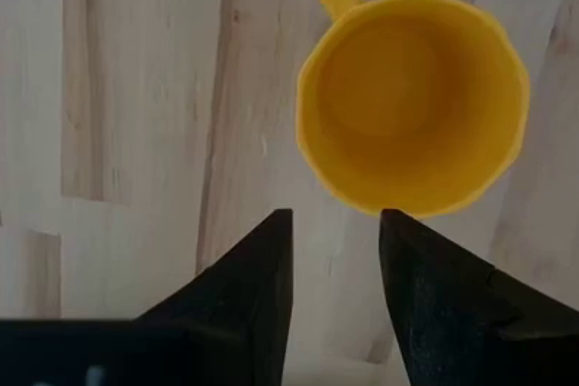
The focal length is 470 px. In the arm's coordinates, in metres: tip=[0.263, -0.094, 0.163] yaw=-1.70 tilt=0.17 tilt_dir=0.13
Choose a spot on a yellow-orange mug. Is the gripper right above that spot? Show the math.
Yellow-orange mug: at (415, 81)
Going straight down, the gripper lands at: (335, 158)
Offset right in the image ≈ 0.046 m
Offset up in the image ≈ 0.030 m
Image right, in the arm's axes = (cos(yaw), sin(yaw)) = (cos(-1.70), sin(-1.70)) = (-0.129, -0.992)
Image up, in the arm's axes = (-sin(yaw), cos(yaw)) = (0.992, -0.129)
Move = offset right × image right + offset up × image up = 0.046 × (-0.129, -0.992) + 0.030 × (0.992, -0.129) = (0.024, -0.050) m
Target = tip + move = (0.263, -0.094) + (0.024, -0.050) = (0.287, -0.144) m
Length of the move = √(0.024² + (-0.050)²) = 0.055 m
Lined up (within 0.02 m)? 0.055 ≥ 0.02, so no
